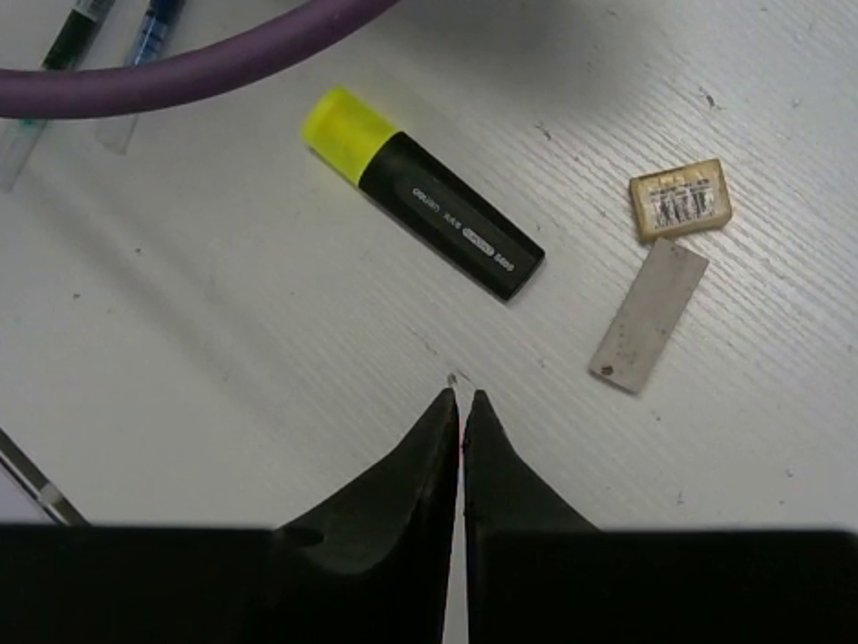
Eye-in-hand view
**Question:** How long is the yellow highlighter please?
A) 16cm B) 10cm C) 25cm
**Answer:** B

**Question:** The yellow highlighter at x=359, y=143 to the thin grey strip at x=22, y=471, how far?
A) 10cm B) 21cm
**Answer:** B

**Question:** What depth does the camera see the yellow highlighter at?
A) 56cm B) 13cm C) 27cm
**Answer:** C

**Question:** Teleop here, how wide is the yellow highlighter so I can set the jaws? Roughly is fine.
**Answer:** 3cm.

